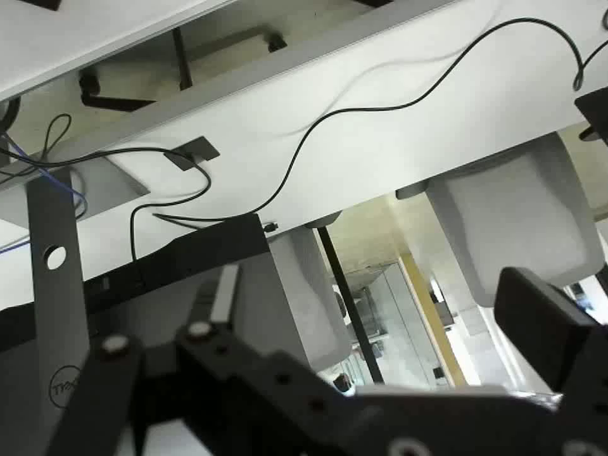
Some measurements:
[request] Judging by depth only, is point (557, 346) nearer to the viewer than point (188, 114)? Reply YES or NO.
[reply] YES
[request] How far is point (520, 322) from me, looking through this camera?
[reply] 15.1 centimeters
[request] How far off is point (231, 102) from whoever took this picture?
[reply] 69.0 centimeters
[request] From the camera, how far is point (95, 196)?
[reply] 78.6 centimeters
